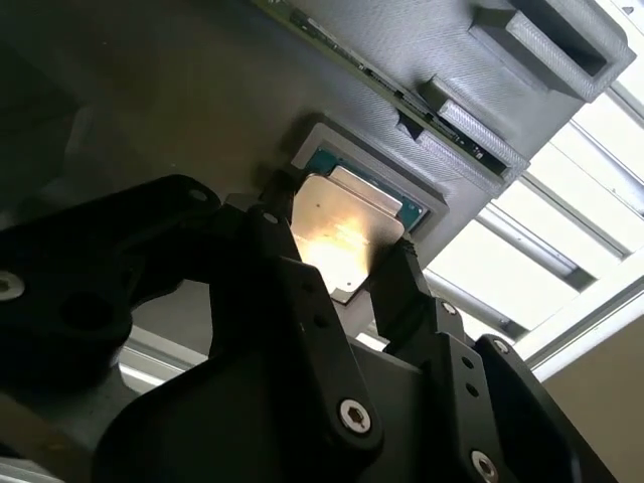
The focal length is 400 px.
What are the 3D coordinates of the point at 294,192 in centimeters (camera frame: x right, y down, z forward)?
(-0.9, -1.7, 13.9)

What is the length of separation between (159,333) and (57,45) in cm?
12.8

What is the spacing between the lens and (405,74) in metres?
0.13

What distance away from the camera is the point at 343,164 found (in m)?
0.14

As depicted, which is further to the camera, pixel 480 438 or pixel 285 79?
pixel 285 79

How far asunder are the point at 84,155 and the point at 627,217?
220mm

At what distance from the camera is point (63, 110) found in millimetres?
135

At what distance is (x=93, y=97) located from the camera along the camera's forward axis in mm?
134

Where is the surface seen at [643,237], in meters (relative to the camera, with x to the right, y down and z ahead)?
(0.141, -0.001, 0.173)

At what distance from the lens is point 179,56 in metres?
0.13

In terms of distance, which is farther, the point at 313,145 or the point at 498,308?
the point at 498,308

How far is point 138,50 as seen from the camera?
12.7 cm

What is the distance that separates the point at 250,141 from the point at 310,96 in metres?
0.03

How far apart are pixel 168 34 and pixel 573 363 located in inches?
10.88

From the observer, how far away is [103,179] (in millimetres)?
150

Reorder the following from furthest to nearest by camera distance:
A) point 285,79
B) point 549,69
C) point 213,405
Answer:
point 285,79
point 549,69
point 213,405

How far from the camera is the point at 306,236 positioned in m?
0.14

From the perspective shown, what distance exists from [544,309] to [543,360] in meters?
0.04

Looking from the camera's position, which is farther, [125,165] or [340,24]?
[125,165]

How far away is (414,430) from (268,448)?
3.0cm

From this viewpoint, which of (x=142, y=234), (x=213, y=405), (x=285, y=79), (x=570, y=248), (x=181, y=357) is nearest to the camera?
(x=213, y=405)

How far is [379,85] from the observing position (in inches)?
4.89

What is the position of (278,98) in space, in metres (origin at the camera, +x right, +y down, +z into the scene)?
(-0.015, -0.048, 0.135)
